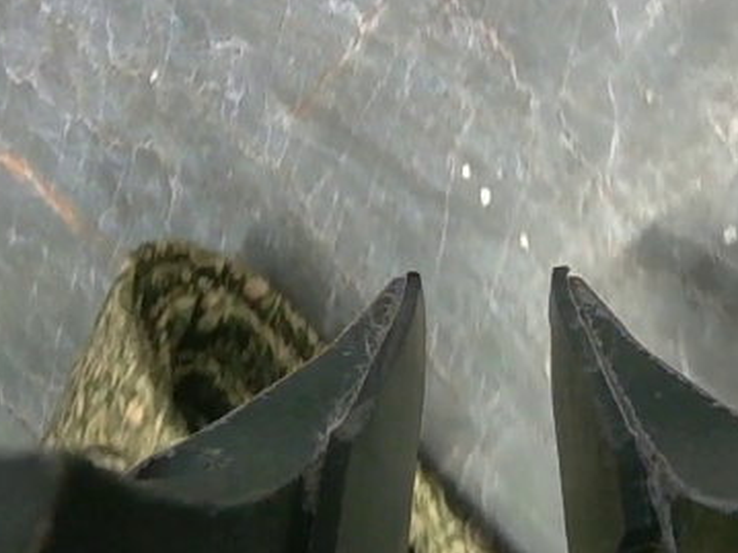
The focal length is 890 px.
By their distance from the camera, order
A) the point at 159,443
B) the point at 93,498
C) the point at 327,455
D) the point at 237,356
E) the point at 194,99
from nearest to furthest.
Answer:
the point at 93,498
the point at 327,455
the point at 159,443
the point at 237,356
the point at 194,99

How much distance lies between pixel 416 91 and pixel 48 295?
0.572ft

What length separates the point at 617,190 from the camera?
6.78 inches

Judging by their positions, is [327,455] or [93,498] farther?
[327,455]

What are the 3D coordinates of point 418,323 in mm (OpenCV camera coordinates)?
(7, 7, 128)

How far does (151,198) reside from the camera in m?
0.28

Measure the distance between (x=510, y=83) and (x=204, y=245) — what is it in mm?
112

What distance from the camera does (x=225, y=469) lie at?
0.07m

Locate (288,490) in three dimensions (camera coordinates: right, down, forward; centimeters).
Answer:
(-0.5, 1.5, 6.4)

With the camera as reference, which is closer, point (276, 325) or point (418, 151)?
point (418, 151)

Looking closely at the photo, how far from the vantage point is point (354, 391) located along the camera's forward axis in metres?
0.10

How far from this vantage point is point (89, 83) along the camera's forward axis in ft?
0.95

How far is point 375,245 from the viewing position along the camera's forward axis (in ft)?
0.72

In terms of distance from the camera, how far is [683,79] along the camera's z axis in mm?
160

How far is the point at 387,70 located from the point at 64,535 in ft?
0.60

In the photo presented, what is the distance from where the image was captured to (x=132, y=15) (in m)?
0.27

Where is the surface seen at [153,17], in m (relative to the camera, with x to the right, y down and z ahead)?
(-0.062, -0.076, 0.264)

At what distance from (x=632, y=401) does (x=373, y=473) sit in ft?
0.09

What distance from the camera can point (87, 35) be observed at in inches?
11.34

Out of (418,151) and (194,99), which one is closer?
(418,151)

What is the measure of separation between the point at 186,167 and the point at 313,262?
5.6 centimetres

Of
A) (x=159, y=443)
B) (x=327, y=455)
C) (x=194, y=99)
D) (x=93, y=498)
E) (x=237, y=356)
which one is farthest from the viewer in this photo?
(x=194, y=99)
